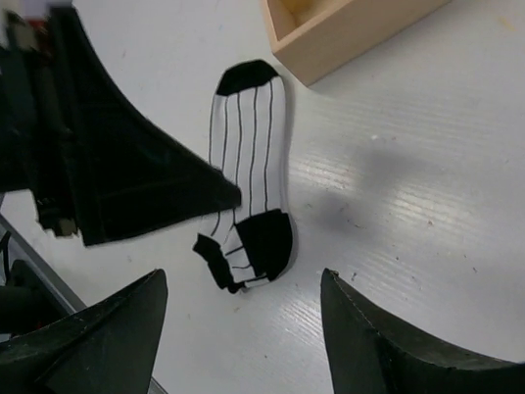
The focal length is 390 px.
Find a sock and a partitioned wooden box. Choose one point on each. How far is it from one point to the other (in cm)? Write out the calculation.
Sock: pixel (253, 237), depth: about 33.4 cm
Partitioned wooden box: pixel (316, 34), depth: about 27.5 cm
Difference in the image plane: about 15.4 cm
Depth difference = 33.4 - 27.5 = 5.9 cm
Distance = sqrt(difference in the image plane^2 + depth difference^2) = sqrt(15.4^2 + 5.9^2) = 16.5 cm
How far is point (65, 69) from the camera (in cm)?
15.5
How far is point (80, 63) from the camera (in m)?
0.159
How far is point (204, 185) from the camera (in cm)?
20.9
